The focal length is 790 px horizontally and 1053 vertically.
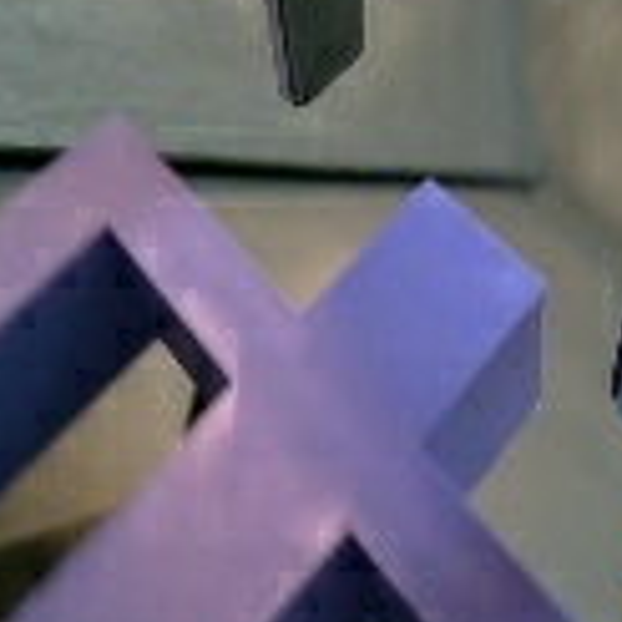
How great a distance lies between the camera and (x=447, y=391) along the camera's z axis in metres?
0.131

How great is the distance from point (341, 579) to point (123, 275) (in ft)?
0.239

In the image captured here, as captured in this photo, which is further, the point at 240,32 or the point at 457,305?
the point at 240,32

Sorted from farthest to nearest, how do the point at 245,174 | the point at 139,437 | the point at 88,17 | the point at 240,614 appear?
the point at 245,174, the point at 88,17, the point at 139,437, the point at 240,614

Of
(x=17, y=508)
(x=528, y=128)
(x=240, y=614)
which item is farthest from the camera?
(x=528, y=128)

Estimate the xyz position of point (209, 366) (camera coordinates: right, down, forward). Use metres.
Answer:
(-0.018, 0.008, 0.147)

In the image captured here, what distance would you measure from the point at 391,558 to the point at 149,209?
3.02 inches

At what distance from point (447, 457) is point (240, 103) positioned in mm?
269

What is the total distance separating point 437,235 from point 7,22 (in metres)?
0.224

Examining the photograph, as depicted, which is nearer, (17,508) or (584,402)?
(17,508)

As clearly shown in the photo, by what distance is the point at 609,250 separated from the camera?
541 mm

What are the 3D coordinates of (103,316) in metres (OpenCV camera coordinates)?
(-0.043, 0.001, 0.176)

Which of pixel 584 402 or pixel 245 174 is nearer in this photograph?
pixel 584 402

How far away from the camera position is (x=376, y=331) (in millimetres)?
138

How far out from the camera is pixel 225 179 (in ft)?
1.238

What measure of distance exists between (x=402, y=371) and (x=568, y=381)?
0.256m

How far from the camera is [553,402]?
1.126ft

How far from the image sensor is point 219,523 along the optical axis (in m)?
0.127

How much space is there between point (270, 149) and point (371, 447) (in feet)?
0.905

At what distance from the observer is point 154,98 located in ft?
1.150

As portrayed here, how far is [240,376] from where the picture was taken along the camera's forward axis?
0.139 metres

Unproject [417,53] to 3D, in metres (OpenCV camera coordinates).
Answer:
(0.067, -0.121, 0.498)

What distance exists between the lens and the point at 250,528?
12.5cm
